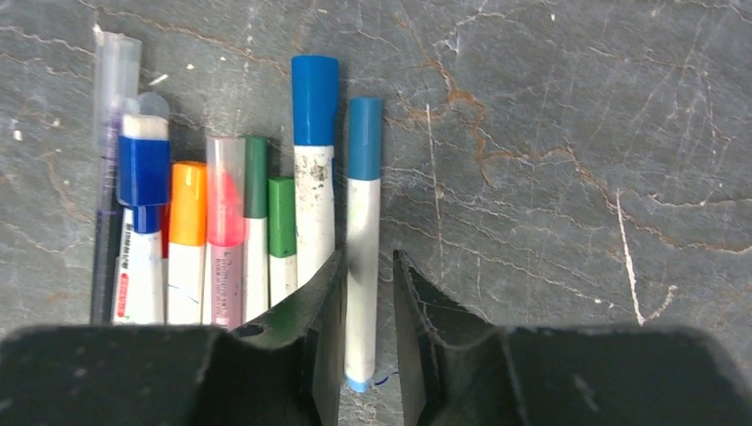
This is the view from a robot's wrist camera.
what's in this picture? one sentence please a row of capped markers and pens lies on a dark, veined stone-like surface, with two black gripper fingers at the bottom edge around a white marker with a blue cap.
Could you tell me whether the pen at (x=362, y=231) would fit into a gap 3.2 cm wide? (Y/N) Y.
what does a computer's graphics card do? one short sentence it handles the calculations needed to draw images on the screen.
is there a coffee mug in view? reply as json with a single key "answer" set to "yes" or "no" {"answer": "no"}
